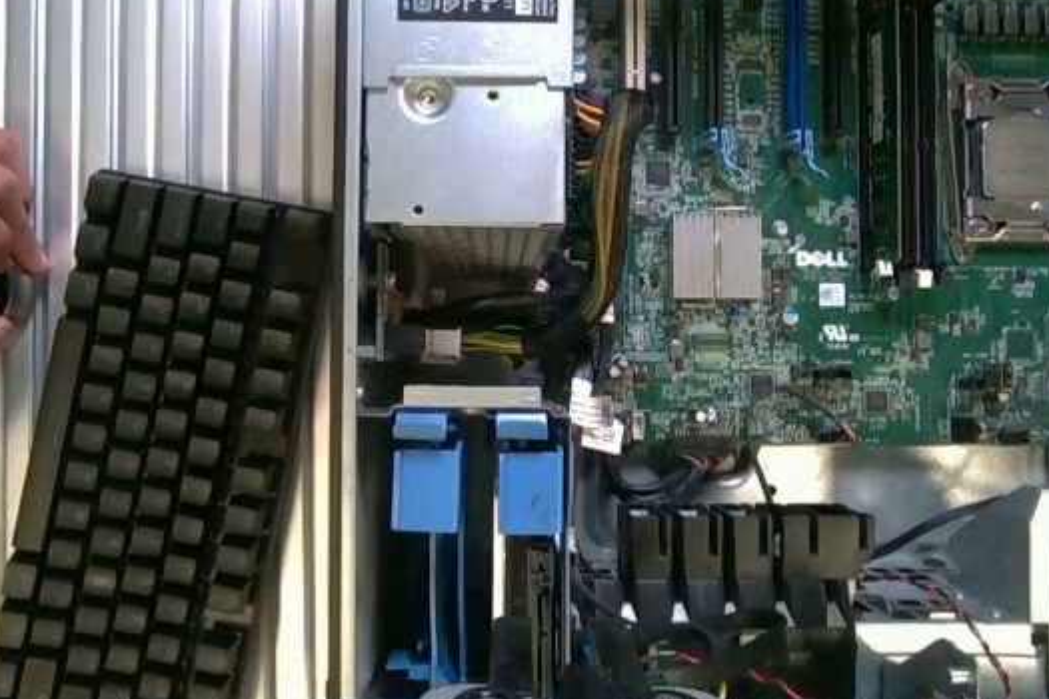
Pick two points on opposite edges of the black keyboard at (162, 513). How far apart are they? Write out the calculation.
Actual size ≈ 12.2 cm
Edges: (25, 484), (271, 537)
Size in pixels = √((271 − 25)² + (537 − 484)²) = 252 px
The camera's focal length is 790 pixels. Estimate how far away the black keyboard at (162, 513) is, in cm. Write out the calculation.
Distance = focal length × actual size ÷ size in pixels = 790 × 12.2 ÷ 252 = 38.2 cm
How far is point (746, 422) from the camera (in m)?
0.39
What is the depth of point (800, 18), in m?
0.40
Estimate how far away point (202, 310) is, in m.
0.38
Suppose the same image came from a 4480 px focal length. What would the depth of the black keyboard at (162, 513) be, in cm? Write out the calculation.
Distance = focal length × actual size ÷ size in pixels = 4480 × 12.2 ÷ 252 = 216.9 cm
